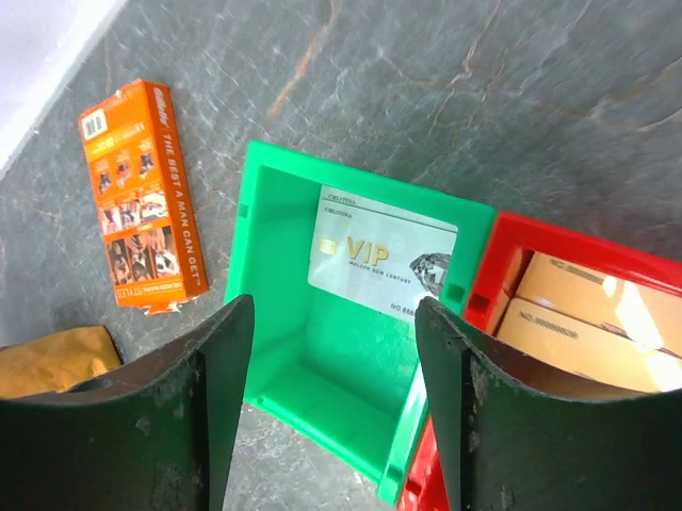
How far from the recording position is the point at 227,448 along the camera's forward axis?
11.4cm

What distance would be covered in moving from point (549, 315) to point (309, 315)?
0.16m

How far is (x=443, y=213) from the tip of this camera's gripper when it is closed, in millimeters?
55

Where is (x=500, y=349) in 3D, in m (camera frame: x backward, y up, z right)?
(-0.095, -0.021, 0.037)

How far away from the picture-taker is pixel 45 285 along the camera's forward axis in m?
0.50

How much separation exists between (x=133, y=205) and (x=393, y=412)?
0.862 feet

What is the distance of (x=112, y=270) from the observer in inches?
14.79

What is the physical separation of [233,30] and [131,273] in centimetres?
21.5

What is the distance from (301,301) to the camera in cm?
27.7

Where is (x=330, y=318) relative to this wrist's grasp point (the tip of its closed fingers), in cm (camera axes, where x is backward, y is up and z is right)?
(-13.4, -2.4, -0.4)

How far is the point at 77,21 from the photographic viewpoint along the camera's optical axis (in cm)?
38.6

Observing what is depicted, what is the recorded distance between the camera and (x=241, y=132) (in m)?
0.31

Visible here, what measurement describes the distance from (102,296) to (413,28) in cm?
39.4

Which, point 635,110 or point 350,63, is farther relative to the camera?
point 350,63

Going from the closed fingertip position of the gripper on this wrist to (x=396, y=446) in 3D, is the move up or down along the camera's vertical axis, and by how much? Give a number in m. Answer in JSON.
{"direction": "down", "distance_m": 0.066}

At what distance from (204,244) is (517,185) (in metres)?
0.24

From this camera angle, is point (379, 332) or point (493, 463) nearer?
point (493, 463)

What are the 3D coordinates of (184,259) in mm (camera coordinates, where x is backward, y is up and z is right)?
(-332, -2, -123)

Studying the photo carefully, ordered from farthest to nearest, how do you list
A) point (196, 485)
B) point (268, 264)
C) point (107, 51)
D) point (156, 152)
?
point (107, 51) → point (156, 152) → point (268, 264) → point (196, 485)

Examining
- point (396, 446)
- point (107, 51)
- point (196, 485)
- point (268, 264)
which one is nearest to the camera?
point (196, 485)

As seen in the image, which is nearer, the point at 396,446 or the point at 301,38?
the point at 396,446

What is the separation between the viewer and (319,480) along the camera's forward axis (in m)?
0.32

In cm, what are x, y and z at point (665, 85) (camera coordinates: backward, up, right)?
(-17.9, 7.4, 14.1)

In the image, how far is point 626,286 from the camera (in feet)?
0.56

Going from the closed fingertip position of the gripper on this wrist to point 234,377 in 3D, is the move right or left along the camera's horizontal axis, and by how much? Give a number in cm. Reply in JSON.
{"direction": "left", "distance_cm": 2.9}

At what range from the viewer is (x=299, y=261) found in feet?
0.85

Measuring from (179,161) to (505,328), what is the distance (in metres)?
0.28
